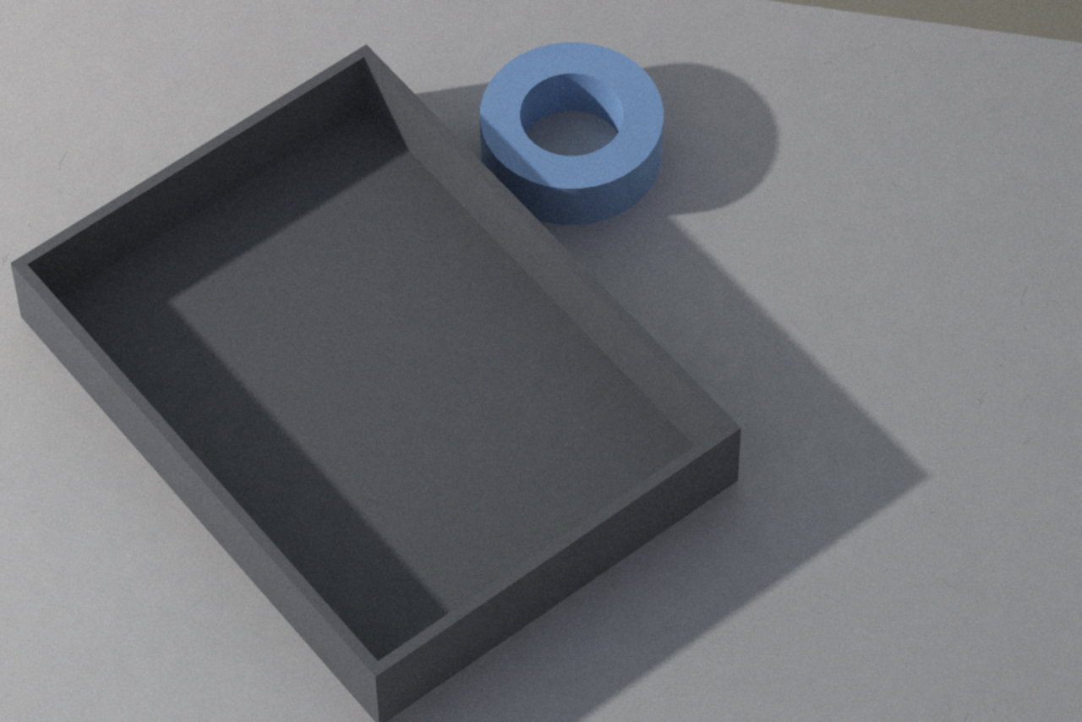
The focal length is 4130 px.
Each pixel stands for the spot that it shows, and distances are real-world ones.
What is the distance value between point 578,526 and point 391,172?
15.8 cm

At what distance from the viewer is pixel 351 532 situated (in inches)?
47.54

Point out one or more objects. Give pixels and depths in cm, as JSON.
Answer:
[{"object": "tray", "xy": [376, 380], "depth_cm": 123.7}]

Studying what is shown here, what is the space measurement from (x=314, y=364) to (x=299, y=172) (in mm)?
72

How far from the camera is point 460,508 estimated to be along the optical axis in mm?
1212

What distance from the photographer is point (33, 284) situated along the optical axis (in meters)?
1.226

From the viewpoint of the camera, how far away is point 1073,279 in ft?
4.134

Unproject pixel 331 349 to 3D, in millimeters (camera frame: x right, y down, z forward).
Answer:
(-63, -3, 1244)

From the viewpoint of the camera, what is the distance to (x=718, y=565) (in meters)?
1.204

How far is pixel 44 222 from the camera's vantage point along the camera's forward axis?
1.274 metres

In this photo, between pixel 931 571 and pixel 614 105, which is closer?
pixel 931 571

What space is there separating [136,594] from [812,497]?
0.657 ft

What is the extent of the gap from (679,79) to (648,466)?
147mm

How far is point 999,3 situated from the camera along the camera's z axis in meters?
1.630

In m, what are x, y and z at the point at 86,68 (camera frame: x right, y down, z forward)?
(-0.144, -0.093, 1.308)

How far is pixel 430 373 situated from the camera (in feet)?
4.063
